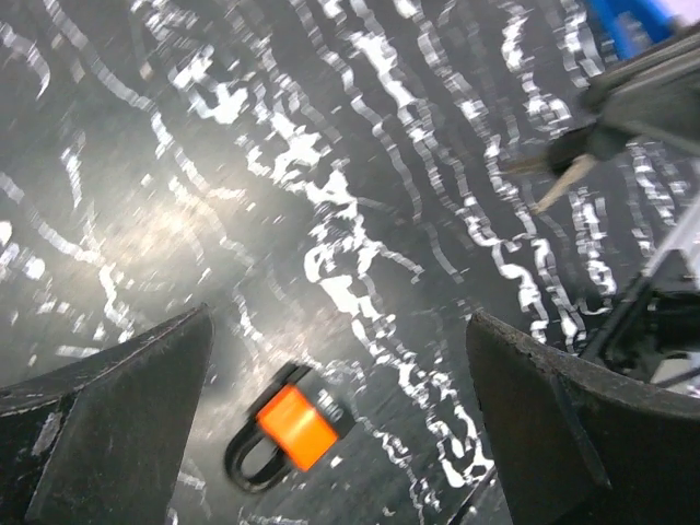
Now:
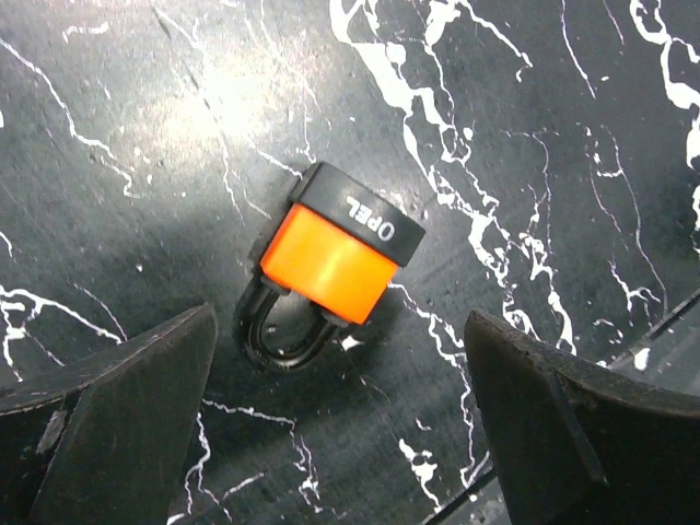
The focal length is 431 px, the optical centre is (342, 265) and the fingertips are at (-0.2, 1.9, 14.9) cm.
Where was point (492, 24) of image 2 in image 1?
[397, 253]
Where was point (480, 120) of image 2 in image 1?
[398, 308]
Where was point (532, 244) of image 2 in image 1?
[439, 377]
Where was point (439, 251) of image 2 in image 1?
[383, 392]
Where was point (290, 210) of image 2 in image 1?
[284, 387]
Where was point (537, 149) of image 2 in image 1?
[432, 320]
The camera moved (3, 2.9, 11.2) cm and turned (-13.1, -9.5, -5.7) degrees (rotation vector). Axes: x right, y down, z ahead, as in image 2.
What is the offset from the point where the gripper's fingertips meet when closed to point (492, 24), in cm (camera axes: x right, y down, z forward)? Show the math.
In image 1: (397, 253)
Lens distortion: small
Corrected for the turn = (397, 253) rotated by (13.1, 9.5, 5.7) degrees = (481, 159)
Parallax in y = 159 − 24 = 135 px
Pixels from centre = 159 − 265 = -106 px
Depth = (focal length × move down − pixels from centre × move ahead) / parallax = (431 × 2.9 − (-106) × 11.2) / 135 = (1249.9 − (-1187.2)) / 135 = 2437.1 / 135 = 18.1 cm
Right of the camera ≈ 6.4 cm
Down from the camera ≈ -10.3 cm
From the fingertips = (right, down, depth) − fingertips = (6.4, -10.3, 18.1) − (-0.2, 1.9, 14.9) = (6.6, -12.2, 3.2) cm
Is that point where the fingertips would close? no
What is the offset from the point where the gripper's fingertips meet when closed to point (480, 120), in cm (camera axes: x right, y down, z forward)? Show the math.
In image 1: (398, 308)
Lens distortion: small
Corrected for the turn = (398, 308) rotated by (13.1, 9.5, 5.7) degrees = (474, 218)
Parallax in y = 218 − 120 = 98 px
Pixels from centre = 218 − 265 = -47 px
Depth = (focal length × move down − pixels from centre × move ahead) / parallax = (431 × 2.9 − (-47) × 11.2) / 98 = (1249.9 − (-526.4)) / 98 = 1776.3 / 98 = 18.1 cm
Right of the camera = (x − centre x) × depth / focal length = (480 − 342) × 18.1 / 431 = 5.8 cm
Down from the camera = (y − centre y) × depth / focal length = (120 − 265) × 18.1 / 431 = -6.1 cm
From the fingertips = (right, down, depth) − fingertips = (5.8, -6.1, 18.1) − (-0.2, 1.9, 14.9) = (6.0, -8.0, 3.2) cm
Is that point where the fingertips would close? no
